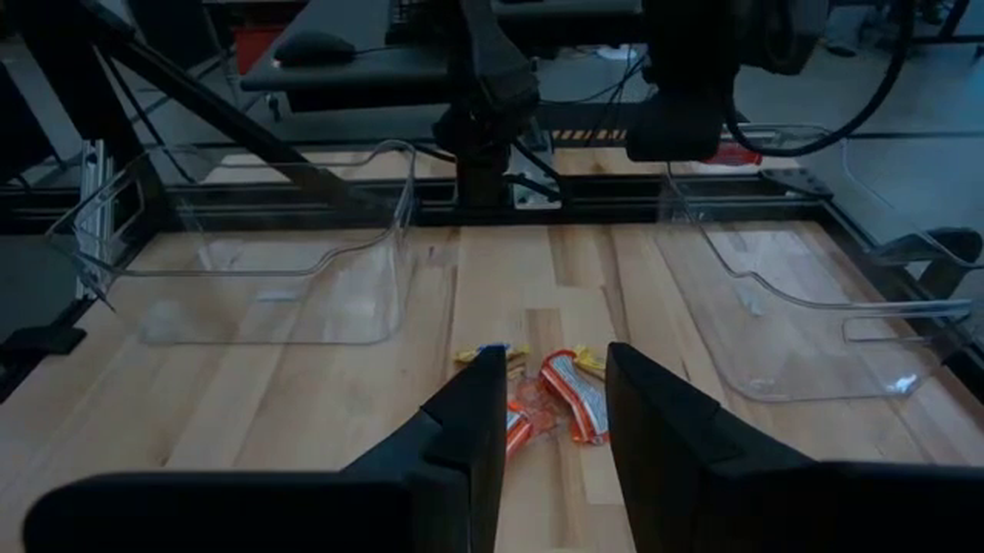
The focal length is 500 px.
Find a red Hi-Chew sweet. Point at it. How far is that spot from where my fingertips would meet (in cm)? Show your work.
Where the fingertips would meet: pixel (544, 364), depth: about 10.9 cm
Red Hi-Chew sweet: pixel (581, 397), depth: about 34.3 cm
Forward = object depth - fingertip depth = 34.3 - 10.9 = 23.4 cm
Right of the fingertips: about 4.9 cm
Down from the fingertips: about 6.2 cm
Distance = sqrt(forward^2 + right^2 + down^2) = sqrt(23.4^2 + 4.9^2 + 6.2^2) = 24.7 cm
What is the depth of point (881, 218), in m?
0.491
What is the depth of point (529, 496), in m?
0.311
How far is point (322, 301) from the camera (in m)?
0.450
